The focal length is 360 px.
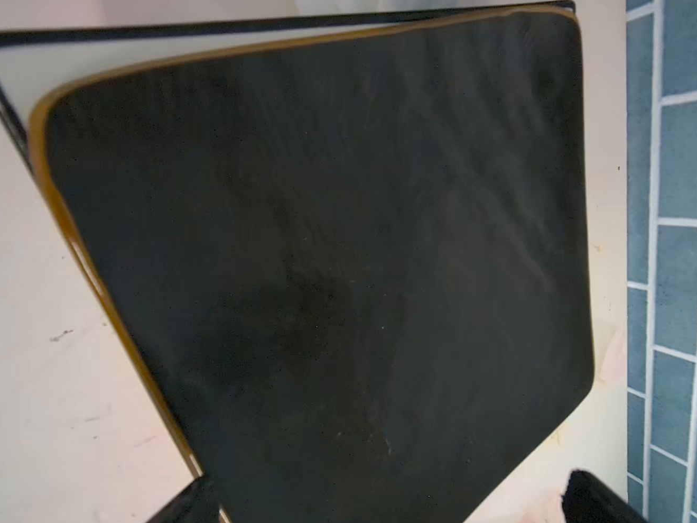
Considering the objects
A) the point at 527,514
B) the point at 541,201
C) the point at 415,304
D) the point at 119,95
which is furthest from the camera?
the point at 527,514

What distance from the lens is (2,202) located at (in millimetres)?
120

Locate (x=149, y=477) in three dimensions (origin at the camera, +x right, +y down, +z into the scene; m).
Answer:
(-0.077, 0.079, 0.145)

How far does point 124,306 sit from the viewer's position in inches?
3.71

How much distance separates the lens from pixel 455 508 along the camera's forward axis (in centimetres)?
16.7

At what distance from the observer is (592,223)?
25.9 cm

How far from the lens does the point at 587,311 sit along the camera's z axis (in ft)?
0.64

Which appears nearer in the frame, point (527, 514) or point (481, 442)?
point (481, 442)

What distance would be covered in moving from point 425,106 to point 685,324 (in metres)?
0.34

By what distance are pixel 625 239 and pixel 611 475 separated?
0.24 meters

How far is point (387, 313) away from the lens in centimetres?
13.3

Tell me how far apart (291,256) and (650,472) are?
0.50 m

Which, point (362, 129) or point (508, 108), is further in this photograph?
point (508, 108)

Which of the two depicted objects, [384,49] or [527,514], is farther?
[527,514]

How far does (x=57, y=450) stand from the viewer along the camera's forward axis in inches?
5.19

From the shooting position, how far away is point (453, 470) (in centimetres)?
16.3

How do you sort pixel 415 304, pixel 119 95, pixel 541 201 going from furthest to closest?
pixel 541 201 > pixel 415 304 > pixel 119 95

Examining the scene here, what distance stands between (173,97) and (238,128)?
15 millimetres

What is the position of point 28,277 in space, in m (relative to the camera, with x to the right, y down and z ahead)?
(-0.098, 0.005, 0.124)

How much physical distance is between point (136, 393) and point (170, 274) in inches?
2.68

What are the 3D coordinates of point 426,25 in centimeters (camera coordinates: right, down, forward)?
(2.8, -7.5, 12.5)

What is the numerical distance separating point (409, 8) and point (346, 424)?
17.3 centimetres

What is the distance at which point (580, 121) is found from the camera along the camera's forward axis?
0.551 ft
